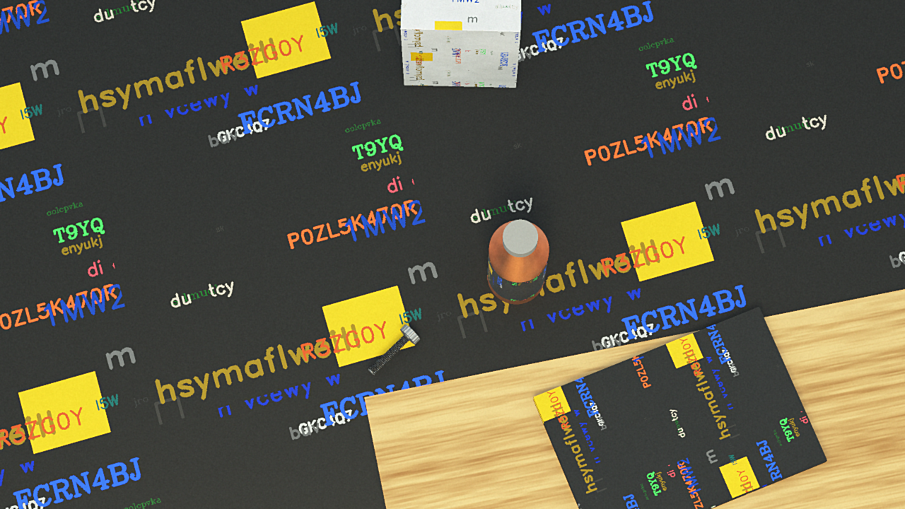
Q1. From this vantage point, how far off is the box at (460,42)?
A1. 214 centimetres

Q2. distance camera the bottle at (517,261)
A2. 210 centimetres

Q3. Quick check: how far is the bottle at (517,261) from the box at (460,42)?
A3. 20 centimetres

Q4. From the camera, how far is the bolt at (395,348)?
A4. 220 centimetres

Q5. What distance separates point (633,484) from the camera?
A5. 217 centimetres

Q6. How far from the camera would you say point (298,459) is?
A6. 219 centimetres

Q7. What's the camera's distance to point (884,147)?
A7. 225 centimetres

